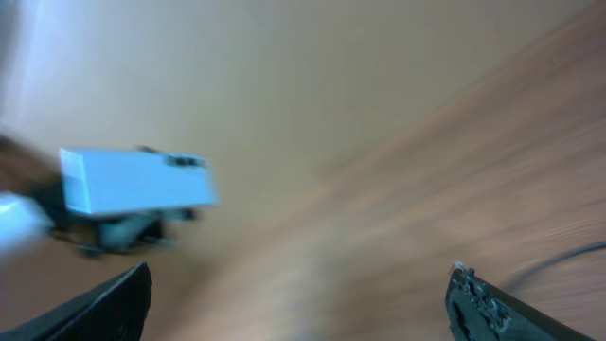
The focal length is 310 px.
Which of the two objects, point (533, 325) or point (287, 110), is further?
point (287, 110)

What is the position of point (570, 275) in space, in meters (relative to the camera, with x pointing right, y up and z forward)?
(0.197, -0.077, 0.221)

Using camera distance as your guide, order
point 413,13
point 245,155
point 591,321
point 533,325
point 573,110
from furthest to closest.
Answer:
point 245,155 → point 413,13 → point 573,110 → point 591,321 → point 533,325

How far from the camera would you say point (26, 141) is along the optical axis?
0.931 m

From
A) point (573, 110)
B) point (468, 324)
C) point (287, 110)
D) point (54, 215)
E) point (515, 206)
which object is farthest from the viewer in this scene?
point (287, 110)

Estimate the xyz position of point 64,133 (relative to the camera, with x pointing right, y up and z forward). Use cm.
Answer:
(-67.3, 10.5, 87.1)

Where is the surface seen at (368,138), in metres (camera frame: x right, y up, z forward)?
(0.146, 0.065, 0.650)

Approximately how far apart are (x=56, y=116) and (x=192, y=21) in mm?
542

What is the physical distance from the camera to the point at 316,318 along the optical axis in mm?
398

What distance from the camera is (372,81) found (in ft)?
1.903

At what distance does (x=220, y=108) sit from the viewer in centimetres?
69.8

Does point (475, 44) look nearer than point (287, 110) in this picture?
Yes

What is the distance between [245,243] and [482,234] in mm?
651

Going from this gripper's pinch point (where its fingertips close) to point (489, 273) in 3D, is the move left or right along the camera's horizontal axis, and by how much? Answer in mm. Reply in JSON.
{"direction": "right", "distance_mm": 166}

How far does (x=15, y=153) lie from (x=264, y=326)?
0.896 meters

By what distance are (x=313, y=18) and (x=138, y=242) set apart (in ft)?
1.479

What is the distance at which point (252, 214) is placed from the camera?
88.0 cm

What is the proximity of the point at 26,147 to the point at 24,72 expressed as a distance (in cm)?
23.8

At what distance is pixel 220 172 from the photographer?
0.816 m

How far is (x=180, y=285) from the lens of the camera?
1037 millimetres

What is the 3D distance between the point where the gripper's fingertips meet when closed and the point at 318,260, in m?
0.418

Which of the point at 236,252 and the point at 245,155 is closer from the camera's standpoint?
the point at 245,155

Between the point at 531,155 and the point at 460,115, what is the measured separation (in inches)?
6.84

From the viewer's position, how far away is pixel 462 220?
0.332 m

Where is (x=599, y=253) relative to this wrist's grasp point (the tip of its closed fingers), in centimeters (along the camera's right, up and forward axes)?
(21.4, -2.5, 12.3)

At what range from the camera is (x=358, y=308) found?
35.6 cm

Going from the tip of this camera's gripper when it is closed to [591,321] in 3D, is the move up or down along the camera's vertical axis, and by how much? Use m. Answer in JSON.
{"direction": "down", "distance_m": 0.062}
